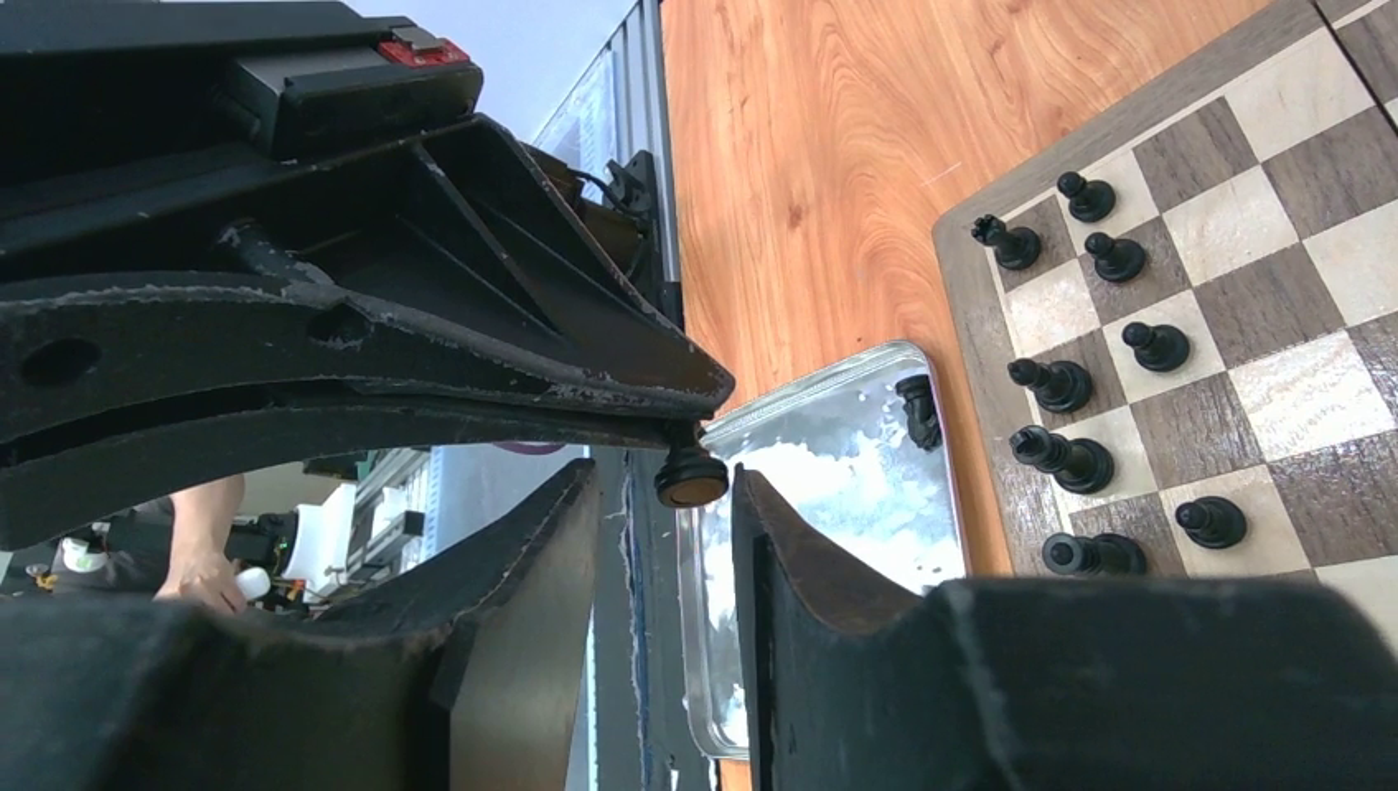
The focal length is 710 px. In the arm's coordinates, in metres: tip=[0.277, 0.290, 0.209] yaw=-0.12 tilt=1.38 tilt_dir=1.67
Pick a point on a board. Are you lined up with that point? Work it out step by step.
Board: pixel (1245, 152)
Spot straight below the gripper: (663, 477)
Error right in the image ≈ 0.094 m
Error up in the image ≈ 0.119 m
Image right, in the arm's axes = (cos(yaw), sin(yaw)) = (cos(-0.12), sin(-0.12)) = (0.993, -0.120)
Image up, in the arm's axes = (-sin(yaw), cos(yaw)) = (0.120, 0.993)
Move = error right * image right + error up * image up = 0.094 * (0.993, -0.120) + 0.119 * (0.120, 0.993) = (0.108, 0.107) m
Goal = tip + move = (0.277, 0.290) + (0.108, 0.107) = (0.385, 0.397) m
Length of the move = sqrt(0.108^2 + 0.107^2) = 0.152 m
Lined up (within 0.02 m)? 0.152 >= 0.02, so no
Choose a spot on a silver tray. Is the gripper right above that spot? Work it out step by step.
Silver tray: pixel (818, 435)
Spot straight below the gripper: (663, 477)
Error right in the image ≈ -0.114 m, ignoring height (the point only appears right of the landing spot because of the viewpoint)
Error up in the image ≈ 0.085 m
Image right, in the arm's axes = (cos(yaw), sin(yaw)) = (cos(-0.12), sin(-0.12)) = (0.993, -0.120)
Image up, in the arm's axes = (-sin(yaw), cos(yaw)) = (0.120, 0.993)
Move = error right * image right + error up * image up = -0.114 * (0.993, -0.120) + 0.085 * (0.120, 0.993) = (-0.103, 0.098) m
Goal = tip + move = (0.277, 0.290) + (-0.103, 0.098) = (0.174, 0.388) m
Length of the move = sqrt((-0.103)^2 + 0.098^2) = 0.142 m
Lined up (within 0.02 m)? 0.142 >= 0.02, so no
